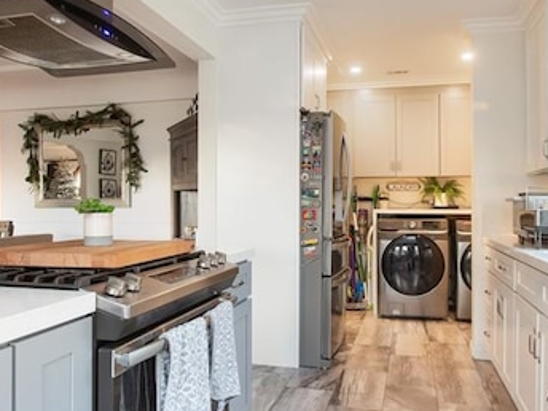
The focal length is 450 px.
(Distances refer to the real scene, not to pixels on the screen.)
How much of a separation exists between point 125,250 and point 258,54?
2216mm

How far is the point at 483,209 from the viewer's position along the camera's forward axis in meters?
3.31

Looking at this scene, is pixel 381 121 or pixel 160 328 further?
pixel 381 121

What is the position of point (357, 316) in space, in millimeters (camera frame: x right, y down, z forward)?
(882, 1153, 4593)

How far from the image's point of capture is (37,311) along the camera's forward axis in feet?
3.11

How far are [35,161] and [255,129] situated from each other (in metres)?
2.79

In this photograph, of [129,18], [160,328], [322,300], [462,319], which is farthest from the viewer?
[462,319]

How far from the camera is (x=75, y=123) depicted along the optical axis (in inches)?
182

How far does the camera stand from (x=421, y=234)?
4.36 metres

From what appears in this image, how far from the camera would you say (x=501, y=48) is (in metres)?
3.26

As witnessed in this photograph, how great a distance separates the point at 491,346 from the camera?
9.68 ft

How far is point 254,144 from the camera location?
3.27 metres

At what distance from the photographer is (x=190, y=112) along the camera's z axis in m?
4.01

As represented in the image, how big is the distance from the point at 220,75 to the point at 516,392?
9.07 feet

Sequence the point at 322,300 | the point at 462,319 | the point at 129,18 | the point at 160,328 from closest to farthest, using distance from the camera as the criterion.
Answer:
the point at 160,328 → the point at 129,18 → the point at 322,300 → the point at 462,319

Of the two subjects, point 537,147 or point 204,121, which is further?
point 204,121

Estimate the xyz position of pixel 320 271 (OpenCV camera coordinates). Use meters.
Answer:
(0.34, 0.47, 3.16)

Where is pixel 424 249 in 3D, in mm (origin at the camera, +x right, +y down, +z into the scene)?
(1505, 436, 4343)

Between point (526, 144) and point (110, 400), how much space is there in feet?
10.5

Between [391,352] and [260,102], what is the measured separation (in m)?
2.14

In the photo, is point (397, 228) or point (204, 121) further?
point (397, 228)

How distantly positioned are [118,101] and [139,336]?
3.86 m

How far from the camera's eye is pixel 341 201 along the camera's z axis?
3504 mm
